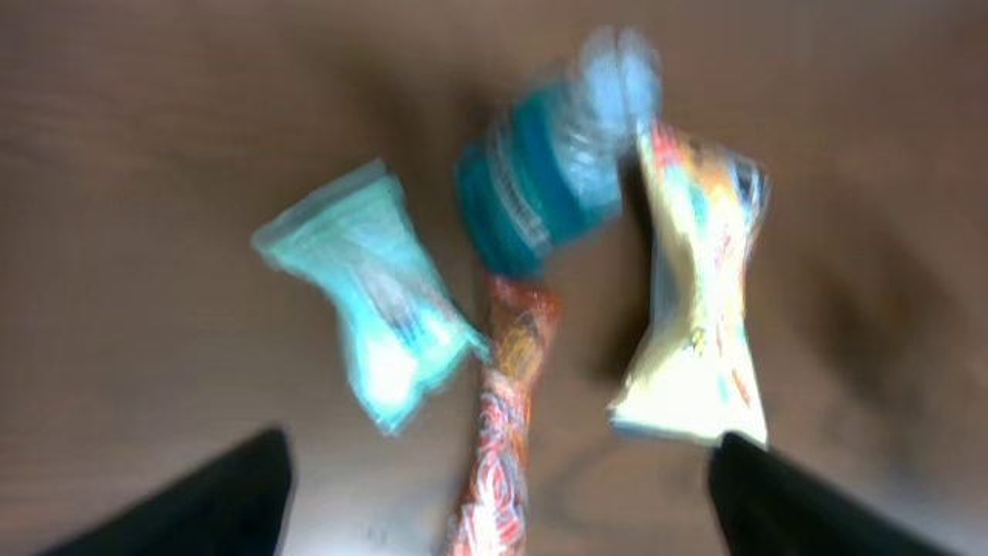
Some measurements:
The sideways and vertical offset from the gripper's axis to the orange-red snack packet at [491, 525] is 0.003 metres left and 0.178 metres down.
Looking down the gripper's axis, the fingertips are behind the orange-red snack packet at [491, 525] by 0.121 metres.
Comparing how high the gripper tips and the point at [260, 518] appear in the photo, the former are higher.
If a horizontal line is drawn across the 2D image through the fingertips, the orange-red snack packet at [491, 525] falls below it.
